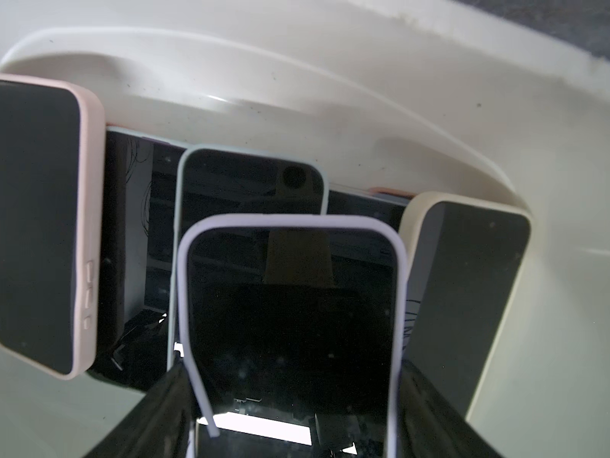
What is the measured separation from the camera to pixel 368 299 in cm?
8.7

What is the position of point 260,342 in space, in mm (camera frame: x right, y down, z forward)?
(-15, 36, 86)

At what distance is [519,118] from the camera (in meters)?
0.097

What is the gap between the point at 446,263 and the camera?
131 mm

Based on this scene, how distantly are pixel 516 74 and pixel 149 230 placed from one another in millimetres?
166

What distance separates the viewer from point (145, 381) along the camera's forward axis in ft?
0.510

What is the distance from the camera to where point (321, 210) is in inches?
5.04

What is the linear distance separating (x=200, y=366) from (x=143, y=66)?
0.515 ft

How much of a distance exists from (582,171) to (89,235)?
0.741 feet

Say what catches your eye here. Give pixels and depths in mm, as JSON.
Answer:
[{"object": "pink-cased phone", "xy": [32, 222], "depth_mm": 130}, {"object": "shallow white plastic storage box", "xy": [368, 99], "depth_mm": 119}, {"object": "pale-blue-cased phone", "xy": [251, 181], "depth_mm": 124}, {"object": "cream-cased phone", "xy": [468, 285], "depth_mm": 138}]

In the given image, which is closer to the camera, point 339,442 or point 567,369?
point 339,442

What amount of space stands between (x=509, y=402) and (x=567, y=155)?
0.125m

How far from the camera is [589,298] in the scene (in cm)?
12.2

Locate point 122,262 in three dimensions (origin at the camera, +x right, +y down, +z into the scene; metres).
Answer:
(-0.105, 0.018, 0.142)

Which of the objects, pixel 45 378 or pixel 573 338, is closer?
pixel 573 338

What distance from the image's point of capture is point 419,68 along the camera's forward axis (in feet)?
0.293

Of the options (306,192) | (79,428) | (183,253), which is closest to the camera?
(183,253)

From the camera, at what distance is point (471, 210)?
12.7 cm
